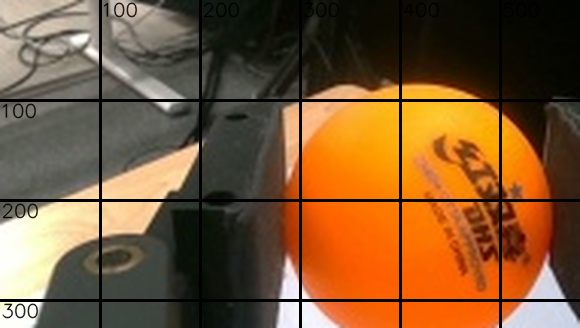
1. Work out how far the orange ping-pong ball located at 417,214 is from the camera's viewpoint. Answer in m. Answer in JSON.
{"result_m": 0.097}
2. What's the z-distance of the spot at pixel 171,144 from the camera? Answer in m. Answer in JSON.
{"result_m": 1.805}
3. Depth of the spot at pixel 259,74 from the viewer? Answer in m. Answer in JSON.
{"result_m": 2.156}
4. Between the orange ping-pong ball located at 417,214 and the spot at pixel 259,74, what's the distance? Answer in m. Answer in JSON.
{"result_m": 2.082}
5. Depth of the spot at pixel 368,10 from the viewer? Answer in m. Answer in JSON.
{"result_m": 1.717}
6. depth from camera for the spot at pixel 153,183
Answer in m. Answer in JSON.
{"result_m": 0.576}
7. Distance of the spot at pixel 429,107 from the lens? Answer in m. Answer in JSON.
{"result_m": 0.104}
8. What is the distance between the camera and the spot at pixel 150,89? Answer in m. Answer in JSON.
{"result_m": 1.978}
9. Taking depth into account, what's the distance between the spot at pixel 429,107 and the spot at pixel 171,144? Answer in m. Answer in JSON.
{"result_m": 1.733}
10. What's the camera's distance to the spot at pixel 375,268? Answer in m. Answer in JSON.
{"result_m": 0.099}
